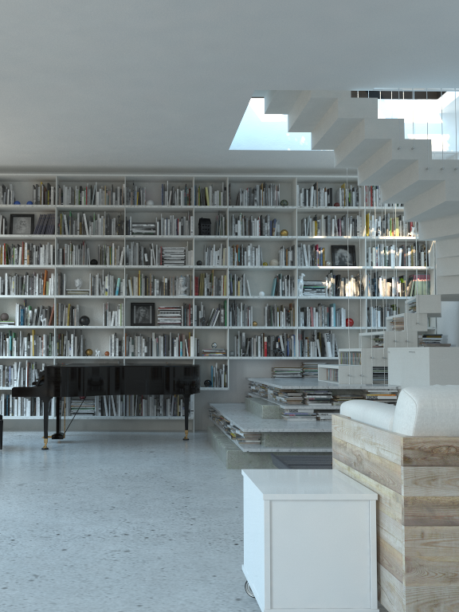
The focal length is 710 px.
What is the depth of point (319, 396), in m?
6.625
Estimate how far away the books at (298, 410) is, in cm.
652.0
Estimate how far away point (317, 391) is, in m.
6.665
